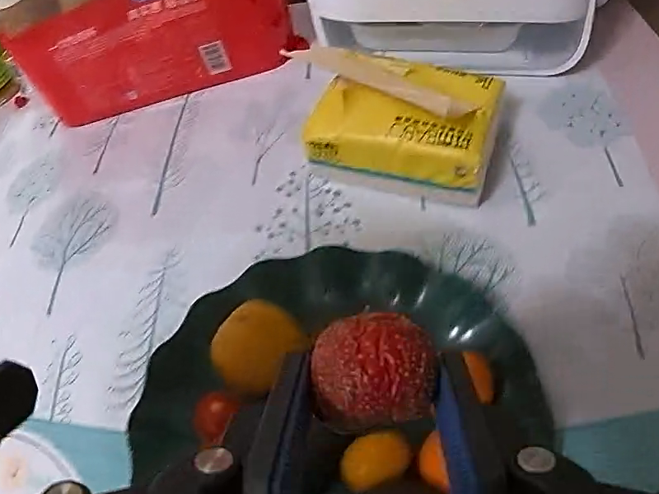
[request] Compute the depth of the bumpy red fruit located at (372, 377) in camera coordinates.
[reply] about 0.106 meters
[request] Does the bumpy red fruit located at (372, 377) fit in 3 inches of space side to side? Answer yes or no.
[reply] yes
